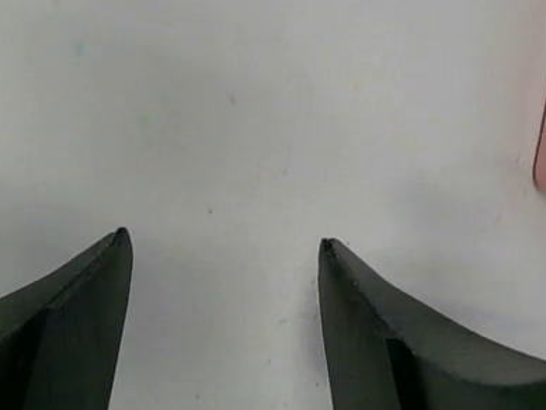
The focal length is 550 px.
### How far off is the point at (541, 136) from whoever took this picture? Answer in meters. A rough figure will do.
Maybe 0.55 metres.

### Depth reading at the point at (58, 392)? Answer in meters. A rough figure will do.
0.09 metres or so.

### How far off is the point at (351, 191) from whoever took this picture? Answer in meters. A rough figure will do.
About 0.43 metres from the camera.

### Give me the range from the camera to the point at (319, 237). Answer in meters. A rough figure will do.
Approximately 0.41 metres.

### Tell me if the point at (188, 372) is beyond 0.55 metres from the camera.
no

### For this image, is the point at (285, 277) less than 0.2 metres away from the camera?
no

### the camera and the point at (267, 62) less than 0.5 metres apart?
yes

